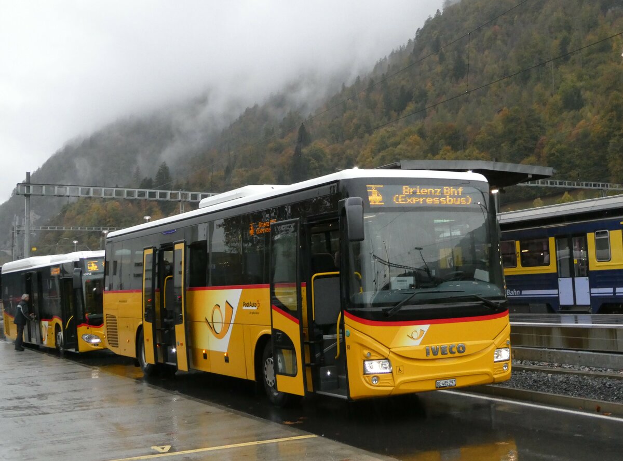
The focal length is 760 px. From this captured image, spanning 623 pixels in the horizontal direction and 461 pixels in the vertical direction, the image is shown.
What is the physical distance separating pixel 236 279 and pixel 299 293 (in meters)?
2.33

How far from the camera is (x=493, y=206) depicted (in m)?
10.3

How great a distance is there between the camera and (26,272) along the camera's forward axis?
2602cm

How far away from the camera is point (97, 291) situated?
21.6 metres

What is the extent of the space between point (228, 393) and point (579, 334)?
641 centimetres

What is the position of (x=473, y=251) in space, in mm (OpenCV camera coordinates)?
(2080, 270, 9797)

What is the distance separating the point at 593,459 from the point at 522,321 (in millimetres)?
11556

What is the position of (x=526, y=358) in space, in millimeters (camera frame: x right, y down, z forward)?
(3704, 2212, 13109)

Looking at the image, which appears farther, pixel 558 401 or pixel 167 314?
pixel 167 314

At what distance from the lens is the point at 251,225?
39.9ft

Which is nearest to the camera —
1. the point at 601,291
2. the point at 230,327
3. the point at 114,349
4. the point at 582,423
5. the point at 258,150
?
the point at 582,423

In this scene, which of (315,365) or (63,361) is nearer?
(315,365)

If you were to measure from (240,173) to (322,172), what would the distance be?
10.3 m

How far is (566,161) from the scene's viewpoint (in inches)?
2783

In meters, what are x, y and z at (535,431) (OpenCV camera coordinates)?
(2.63, 2.36, 8.95)

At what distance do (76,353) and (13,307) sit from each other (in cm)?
514

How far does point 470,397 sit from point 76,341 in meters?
13.9

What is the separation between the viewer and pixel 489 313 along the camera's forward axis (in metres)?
9.74

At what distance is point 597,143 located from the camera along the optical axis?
230 ft

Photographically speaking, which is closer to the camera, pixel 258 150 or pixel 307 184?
pixel 307 184

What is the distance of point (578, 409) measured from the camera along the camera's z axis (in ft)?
33.1

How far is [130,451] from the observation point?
8.55m

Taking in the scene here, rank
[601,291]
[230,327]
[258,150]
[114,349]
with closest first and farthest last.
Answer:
[230,327] < [114,349] < [601,291] < [258,150]
